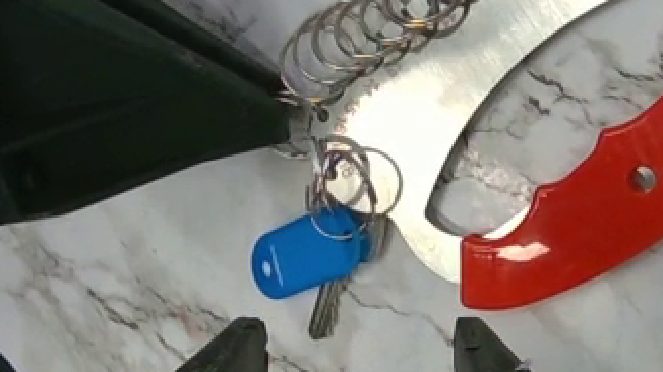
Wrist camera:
Do you know how wide the blue tag at (306, 255) is?
a: 0.011 m
b: 0.006 m
c: 0.021 m
d: 0.039 m

c

Could you check which is nearer to the camera, the red plastic grip at (653, 169) or the blue tag at (306, 255)?
a: the blue tag
b: the red plastic grip

b

The blue tag at (306, 255) is how far from the red plastic grip at (653, 169)?
a: 0.234 m
b: 0.108 m

b

